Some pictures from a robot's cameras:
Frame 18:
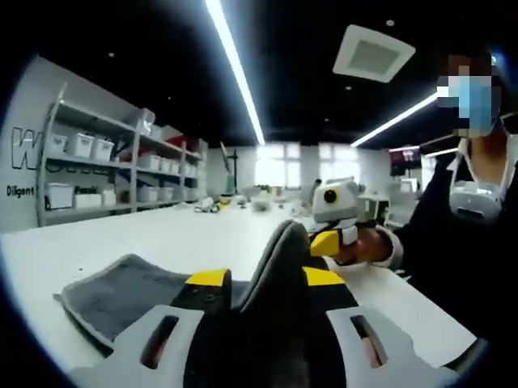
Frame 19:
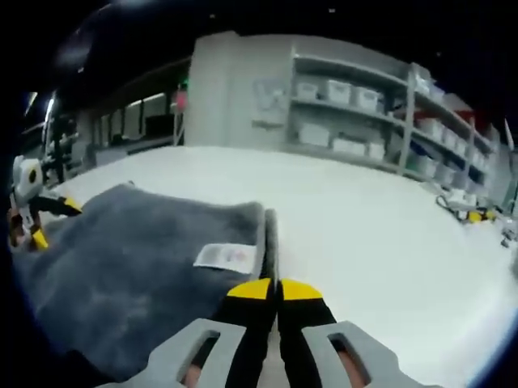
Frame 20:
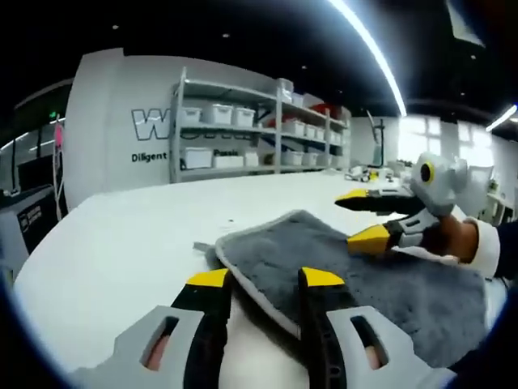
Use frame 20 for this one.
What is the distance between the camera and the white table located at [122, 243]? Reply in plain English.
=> Measured from the camera, the white table located at [122, 243] is 0.21 m away.
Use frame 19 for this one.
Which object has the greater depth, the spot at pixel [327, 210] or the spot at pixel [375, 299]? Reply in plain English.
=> Of the spot at pixel [327, 210] and the spot at pixel [375, 299], the one sitting further away is the spot at pixel [327, 210].
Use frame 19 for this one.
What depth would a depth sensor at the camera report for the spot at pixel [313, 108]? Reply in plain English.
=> Measured from the camera, the spot at pixel [313, 108] is 2.08 m away.
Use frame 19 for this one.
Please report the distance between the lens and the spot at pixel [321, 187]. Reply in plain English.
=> The camera is separated from the spot at pixel [321, 187] by 0.39 m.
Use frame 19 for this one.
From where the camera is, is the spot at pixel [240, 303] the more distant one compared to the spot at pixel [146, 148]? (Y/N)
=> N
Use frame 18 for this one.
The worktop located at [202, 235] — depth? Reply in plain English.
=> The worktop located at [202, 235] has a depth from the camera of 0.56 m.
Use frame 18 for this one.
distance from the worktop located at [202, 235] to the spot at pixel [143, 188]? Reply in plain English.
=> The real-world distance between the worktop located at [202, 235] and the spot at pixel [143, 188] is approximately 2.73 m.
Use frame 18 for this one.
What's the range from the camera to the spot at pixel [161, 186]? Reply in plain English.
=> Relative to the camera, the spot at pixel [161, 186] sits at a depth of 3.40 m.
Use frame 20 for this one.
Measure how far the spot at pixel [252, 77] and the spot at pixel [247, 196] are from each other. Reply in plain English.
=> A straight line from the spot at pixel [252, 77] to the spot at pixel [247, 196] would be 3.09 m long.
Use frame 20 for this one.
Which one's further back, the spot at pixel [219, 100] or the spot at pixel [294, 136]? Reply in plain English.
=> Given the spot at pixel [219, 100] and the spot at pixel [294, 136], the farther one from the lens is the spot at pixel [294, 136].
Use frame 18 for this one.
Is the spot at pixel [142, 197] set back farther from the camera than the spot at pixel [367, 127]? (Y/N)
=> N
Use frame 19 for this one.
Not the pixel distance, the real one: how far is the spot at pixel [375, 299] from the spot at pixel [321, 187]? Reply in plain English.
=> The spot at pixel [375, 299] and the spot at pixel [321, 187] sit about 0.30 m from each other.
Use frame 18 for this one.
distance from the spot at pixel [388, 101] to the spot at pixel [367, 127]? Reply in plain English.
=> A string stretched from the spot at pixel [388, 101] to the spot at pixel [367, 127] would measure 1.64 m.
